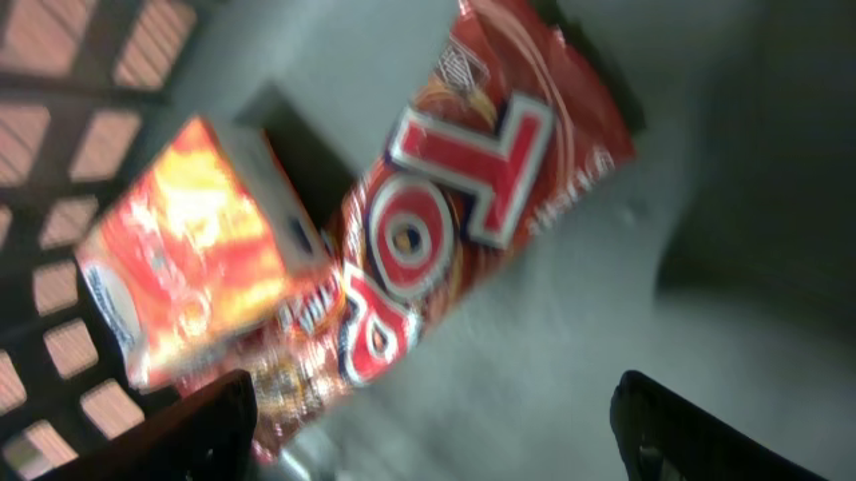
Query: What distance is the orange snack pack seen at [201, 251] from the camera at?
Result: 0.116 metres or so.
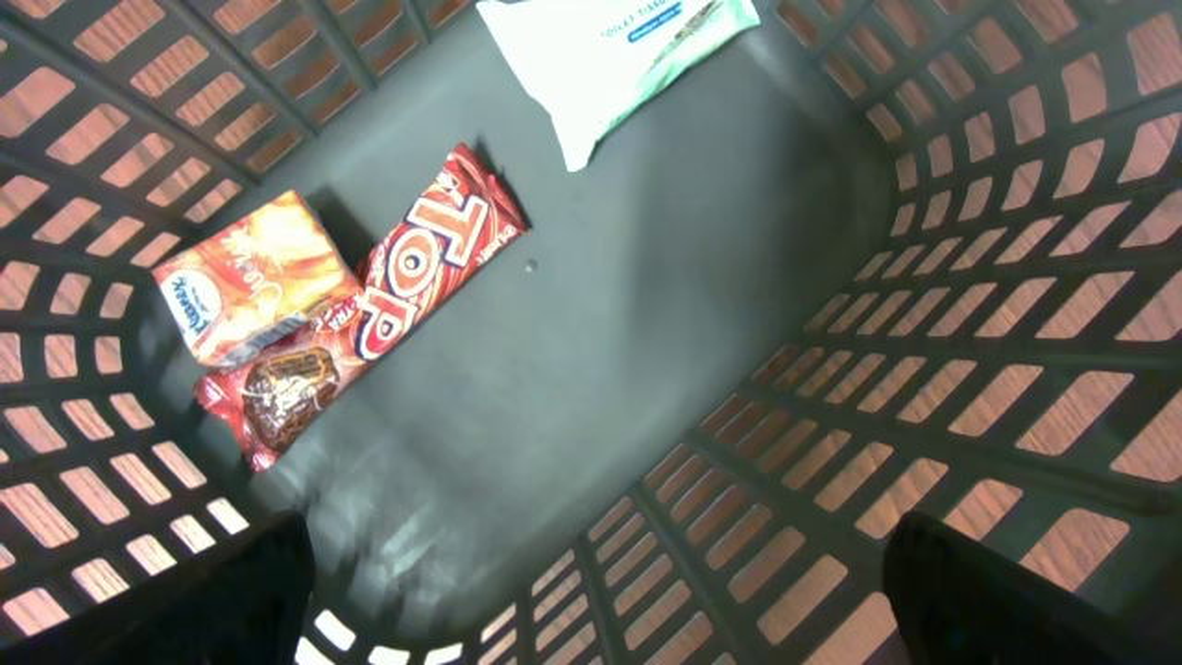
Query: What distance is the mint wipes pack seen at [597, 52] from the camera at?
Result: 0.272 metres or so.
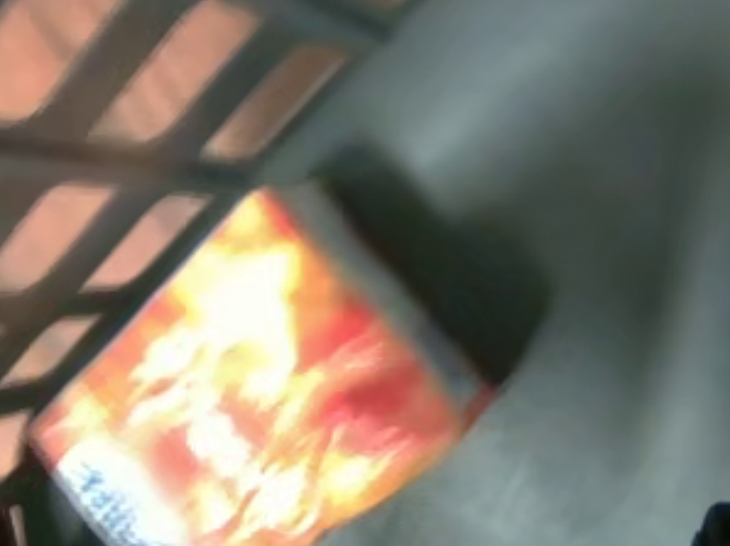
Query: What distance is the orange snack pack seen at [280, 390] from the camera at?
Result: 0.130 metres or so.
